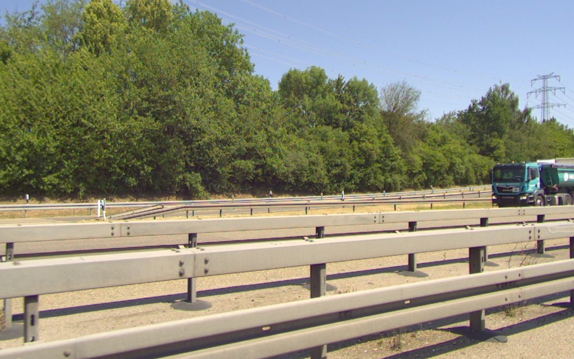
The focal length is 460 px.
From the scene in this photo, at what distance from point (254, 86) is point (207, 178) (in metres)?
12.5

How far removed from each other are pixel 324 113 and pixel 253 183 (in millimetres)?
15080

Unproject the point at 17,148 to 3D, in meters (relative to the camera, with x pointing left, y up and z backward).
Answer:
(17.57, 1.92, -27.91)

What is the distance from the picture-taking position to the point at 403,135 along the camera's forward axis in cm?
6433

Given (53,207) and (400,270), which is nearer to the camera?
(400,270)

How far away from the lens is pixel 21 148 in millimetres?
27901

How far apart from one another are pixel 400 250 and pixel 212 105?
39267mm

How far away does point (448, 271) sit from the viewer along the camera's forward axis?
7774 millimetres

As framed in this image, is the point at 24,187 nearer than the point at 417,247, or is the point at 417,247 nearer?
the point at 417,247

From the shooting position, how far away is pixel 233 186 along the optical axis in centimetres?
4250

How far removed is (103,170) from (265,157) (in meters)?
15.3

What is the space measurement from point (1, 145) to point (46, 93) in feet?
14.5

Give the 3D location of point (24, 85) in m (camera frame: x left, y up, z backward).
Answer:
(18.10, 6.26, -29.40)

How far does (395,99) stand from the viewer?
63100 mm

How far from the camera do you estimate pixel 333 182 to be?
51.6 metres

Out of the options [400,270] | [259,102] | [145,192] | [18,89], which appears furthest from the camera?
[259,102]

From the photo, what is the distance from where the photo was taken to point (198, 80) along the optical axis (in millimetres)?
39101

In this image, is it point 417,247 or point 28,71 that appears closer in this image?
point 417,247

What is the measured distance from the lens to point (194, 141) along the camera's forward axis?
38446 millimetres

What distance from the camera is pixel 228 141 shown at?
40716 millimetres

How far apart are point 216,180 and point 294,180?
956 cm

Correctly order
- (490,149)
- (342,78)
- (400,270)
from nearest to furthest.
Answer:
(400,270) → (342,78) → (490,149)

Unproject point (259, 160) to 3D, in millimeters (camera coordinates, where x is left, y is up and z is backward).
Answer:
(2641, 1804, -43338)
